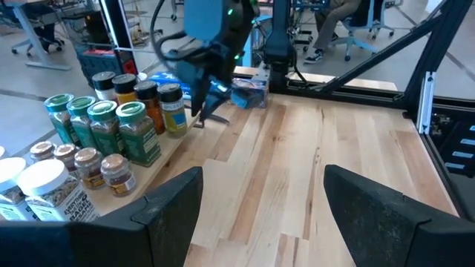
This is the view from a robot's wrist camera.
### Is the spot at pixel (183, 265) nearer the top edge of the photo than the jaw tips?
No.

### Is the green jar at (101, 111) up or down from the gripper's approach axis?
To aim directly at the green jar at (101, 111), the end effector must shift, in its own frame, down.

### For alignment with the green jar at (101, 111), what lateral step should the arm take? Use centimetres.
22.5 centimetres left to line up with the green jar at (101, 111).

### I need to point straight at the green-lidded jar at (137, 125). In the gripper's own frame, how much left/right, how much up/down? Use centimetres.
The in-plane displacement from the gripper axis to the green-lidded jar at (137, 125) amounts to 17.1 centimetres left and 5.9 centimetres down.

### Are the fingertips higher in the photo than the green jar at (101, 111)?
No.

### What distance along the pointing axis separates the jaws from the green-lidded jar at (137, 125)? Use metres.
Around 0.263 metres to go.

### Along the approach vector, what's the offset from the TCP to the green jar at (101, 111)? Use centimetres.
26.4 centimetres.

